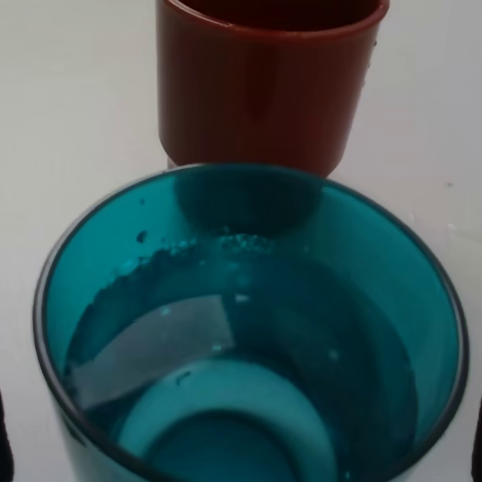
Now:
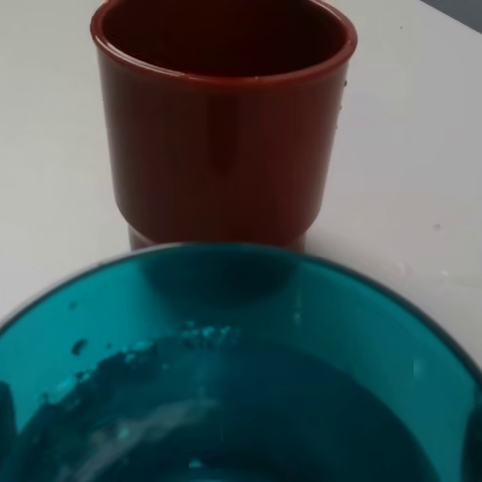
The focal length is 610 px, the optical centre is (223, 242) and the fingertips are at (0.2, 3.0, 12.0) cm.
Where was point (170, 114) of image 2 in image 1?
[213, 59]
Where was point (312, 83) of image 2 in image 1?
[345, 41]
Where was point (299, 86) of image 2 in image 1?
[333, 43]
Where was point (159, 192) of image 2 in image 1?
[199, 128]
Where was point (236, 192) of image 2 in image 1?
[268, 134]
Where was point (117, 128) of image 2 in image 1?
[166, 67]
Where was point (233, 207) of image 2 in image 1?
[264, 147]
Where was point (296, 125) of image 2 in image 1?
[327, 77]
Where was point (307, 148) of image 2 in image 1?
[336, 99]
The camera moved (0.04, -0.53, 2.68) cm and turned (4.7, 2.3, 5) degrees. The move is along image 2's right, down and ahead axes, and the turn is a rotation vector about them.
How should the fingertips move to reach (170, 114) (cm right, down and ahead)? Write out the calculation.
Same point in image 1: (213, 59)
Lens distortion: small
With the camera's turn undone = (213, 59) rotated by (-4.7, -2.3, -5) degrees = (175, 115)
Shift in x = 175 − 170 = 5 px, too small to triangulate
Depth ≈ 17.4 cm
Right of the camera = (x − centre x) × depth ÷ focal length = (170 − 223) × 17.4 ÷ 610 = -1.5 cm
Down from the camera = (y − centre y) × depth ÷ focal length = (114 − 242) × 17.4 ÷ 610 = -3.7 cm
From the fingertips = (right, down, depth) − fingertips = (-1.5, -3.7, 17.4) − (0.2, 3.0, 12.0) = (-1.7, -6.7, 5.4) cm
Would closing now pinch that exact spot? no
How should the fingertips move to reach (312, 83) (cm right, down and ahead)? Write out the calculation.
Same point in image 1: (345, 41)
Lens distortion: small, but there's too little parallax to triangulate reliably
Depth ≈ 17.3 cm
Right of the camera = (x − centre x) × depth ÷ focal length = (312 − 223) × 17.3 ÷ 610 = 2.5 cm
Down from the camera = (y − centre y) × depth ÷ focal length = (83 − 242) × 17.3 ÷ 610 = -4.5 cm
From the fingertips = (right, down, depth) − fingertips = (2.5, -4.5, 17.3) − (0.2, 3.0, 12.0) = (2.3, -7.5, 5.3) cm
Would closing now pinch that exact spot? no
